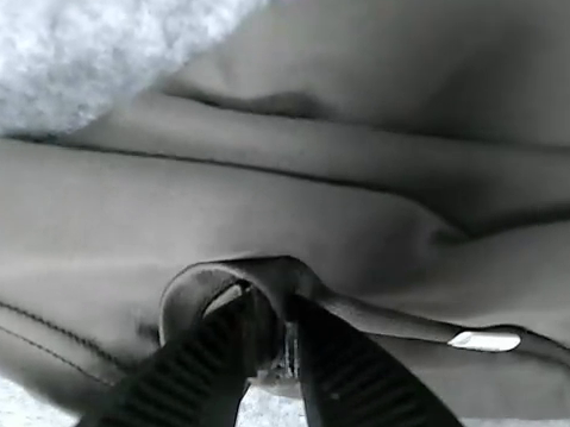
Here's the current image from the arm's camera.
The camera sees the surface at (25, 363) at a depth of 16 centimetres.
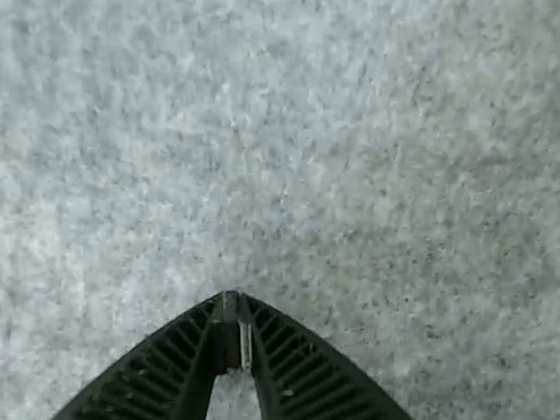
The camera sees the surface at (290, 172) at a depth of 12 centimetres.
